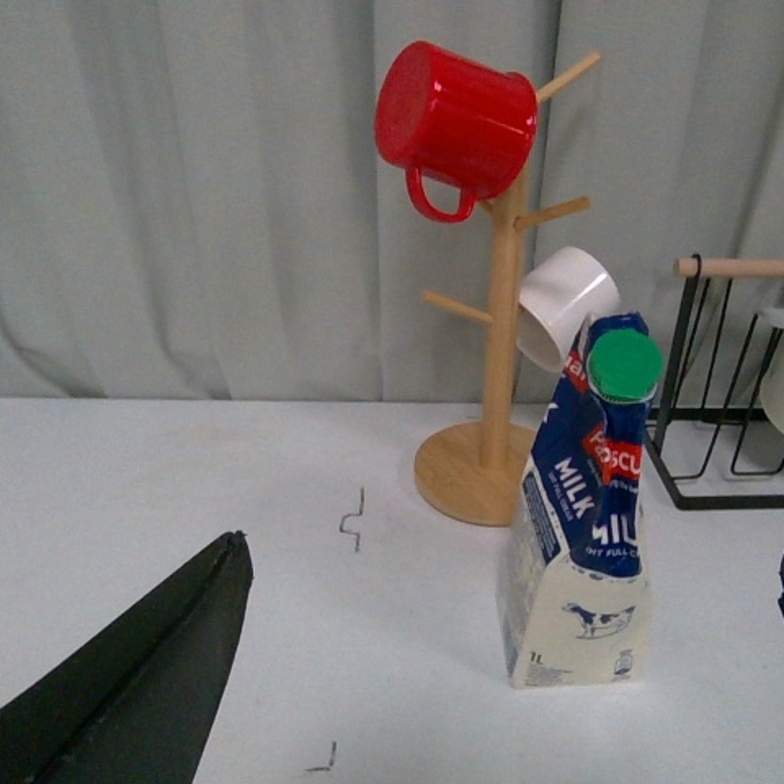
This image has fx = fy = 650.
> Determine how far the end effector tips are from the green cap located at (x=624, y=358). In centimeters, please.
I'd put it at 20 centimeters.
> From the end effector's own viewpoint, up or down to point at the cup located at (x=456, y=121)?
Camera frame says up.
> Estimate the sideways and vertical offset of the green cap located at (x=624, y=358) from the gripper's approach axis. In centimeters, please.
Move 7 centimeters to the right and 5 centimeters down.
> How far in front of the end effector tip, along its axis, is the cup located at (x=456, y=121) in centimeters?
Roughly 30 centimeters ahead of the tips.
